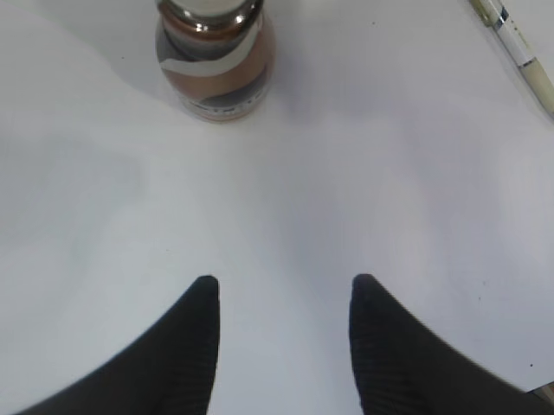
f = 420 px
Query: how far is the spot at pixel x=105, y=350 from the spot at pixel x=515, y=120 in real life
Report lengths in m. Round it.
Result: 0.32 m
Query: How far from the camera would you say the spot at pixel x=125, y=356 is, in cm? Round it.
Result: 8 cm
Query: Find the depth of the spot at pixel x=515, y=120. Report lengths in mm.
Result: 302 mm
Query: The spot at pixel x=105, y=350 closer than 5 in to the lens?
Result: no
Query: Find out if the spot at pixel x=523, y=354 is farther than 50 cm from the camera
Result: no
